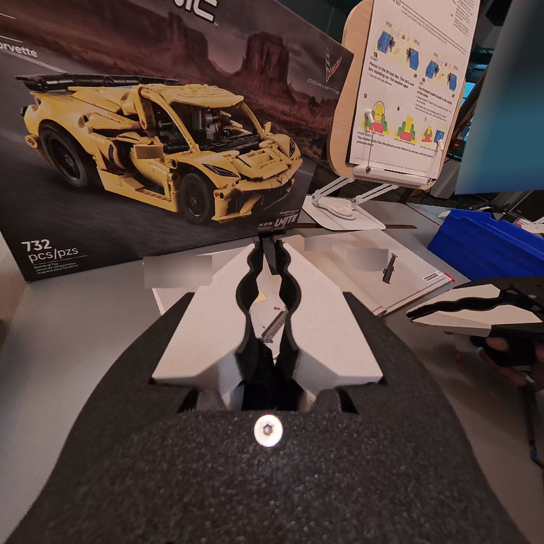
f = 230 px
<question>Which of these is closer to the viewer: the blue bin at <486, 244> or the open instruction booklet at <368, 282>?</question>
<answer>open instruction booklet</answer>
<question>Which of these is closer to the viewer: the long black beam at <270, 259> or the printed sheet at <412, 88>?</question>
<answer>long black beam</answer>
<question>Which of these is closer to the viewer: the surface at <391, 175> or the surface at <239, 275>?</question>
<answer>surface at <239, 275></answer>
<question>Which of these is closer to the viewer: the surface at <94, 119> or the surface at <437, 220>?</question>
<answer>surface at <94, 119></answer>
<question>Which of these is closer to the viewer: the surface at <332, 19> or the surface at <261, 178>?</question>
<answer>surface at <261, 178></answer>
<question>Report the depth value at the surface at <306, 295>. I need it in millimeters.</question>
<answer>95</answer>
